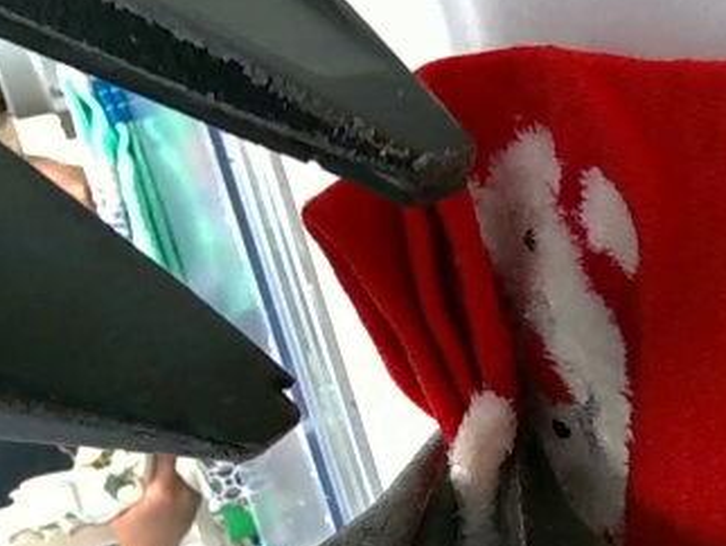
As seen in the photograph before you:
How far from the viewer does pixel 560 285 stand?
0.116 meters

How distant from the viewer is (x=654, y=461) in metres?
0.101

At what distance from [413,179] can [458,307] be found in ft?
0.143

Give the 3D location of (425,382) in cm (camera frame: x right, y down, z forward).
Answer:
(0.9, 1.6, 13.2)

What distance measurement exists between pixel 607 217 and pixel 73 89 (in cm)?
71.7

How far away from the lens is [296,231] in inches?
12.05

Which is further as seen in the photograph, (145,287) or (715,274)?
(145,287)

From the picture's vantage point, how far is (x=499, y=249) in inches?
4.93

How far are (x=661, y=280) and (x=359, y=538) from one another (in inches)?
1.72

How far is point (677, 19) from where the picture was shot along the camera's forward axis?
9.6cm

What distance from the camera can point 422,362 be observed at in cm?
13.2

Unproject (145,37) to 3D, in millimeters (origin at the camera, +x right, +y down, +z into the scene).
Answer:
(-17, -19, 78)

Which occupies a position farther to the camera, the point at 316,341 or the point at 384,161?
the point at 316,341

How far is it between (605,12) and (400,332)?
0.178 feet

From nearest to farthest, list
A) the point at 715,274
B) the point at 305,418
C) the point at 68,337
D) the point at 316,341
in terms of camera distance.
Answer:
the point at 715,274, the point at 68,337, the point at 316,341, the point at 305,418

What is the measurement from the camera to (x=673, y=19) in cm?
9.7

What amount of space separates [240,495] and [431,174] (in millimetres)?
755

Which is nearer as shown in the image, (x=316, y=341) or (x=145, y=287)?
(x=145, y=287)

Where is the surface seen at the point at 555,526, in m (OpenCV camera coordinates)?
(0.022, 0.029, 0.097)

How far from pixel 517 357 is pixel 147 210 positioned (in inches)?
23.96

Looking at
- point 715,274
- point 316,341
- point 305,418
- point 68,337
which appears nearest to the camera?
point 715,274

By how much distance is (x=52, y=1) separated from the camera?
0.076 m

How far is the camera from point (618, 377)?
110mm
